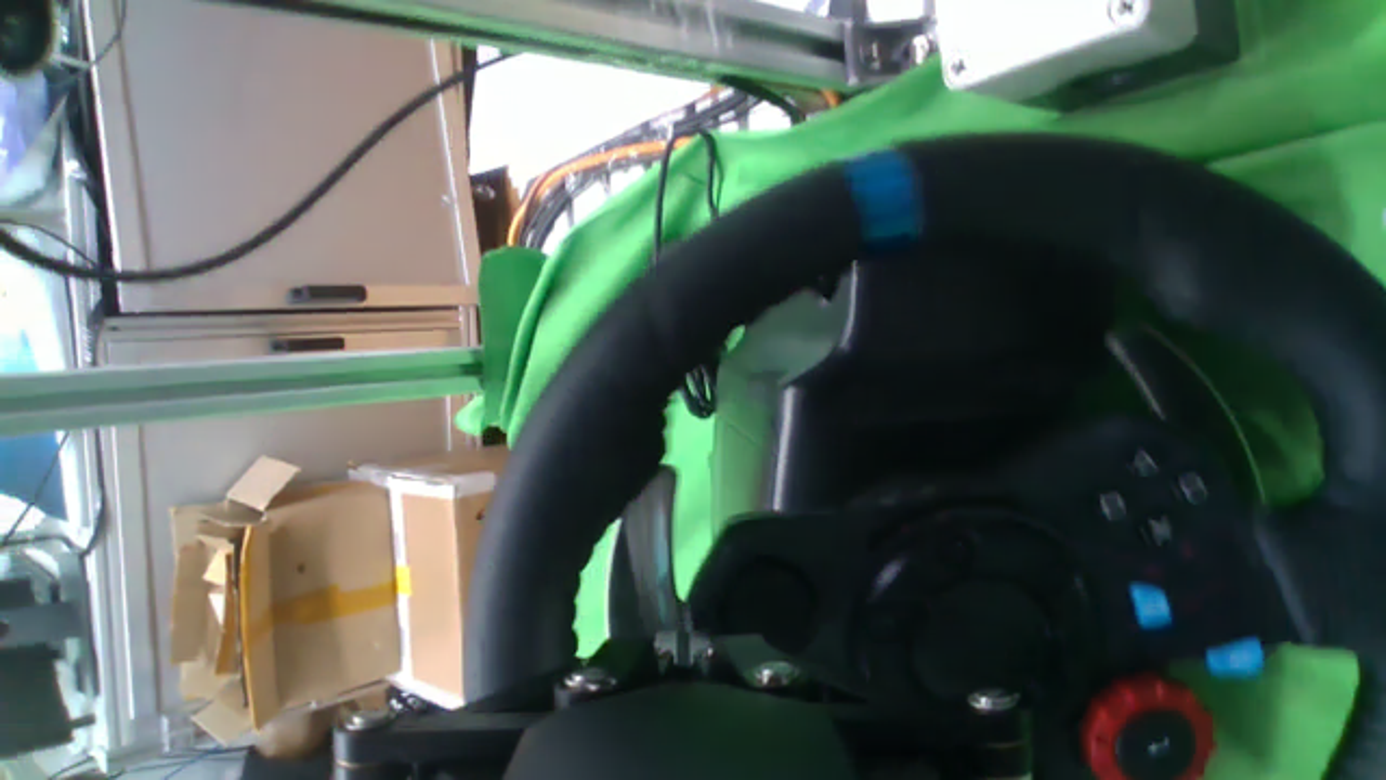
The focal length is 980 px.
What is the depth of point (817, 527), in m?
0.266
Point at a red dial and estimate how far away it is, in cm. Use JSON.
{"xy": [1144, 718], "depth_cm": 26.3}
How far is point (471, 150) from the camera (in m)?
0.717
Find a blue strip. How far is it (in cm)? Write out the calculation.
Pixel: (882, 196)
Endpoints: (876, 155), (900, 247)
Size in the image = √((900 - 876)² + (247 - 155)²) = 95 px
Real size ≈ 2.3 cm
Depth = focal length · real size / size in the image = 980 · 2.3 / 95 = 23.7 cm
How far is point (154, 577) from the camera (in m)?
1.716
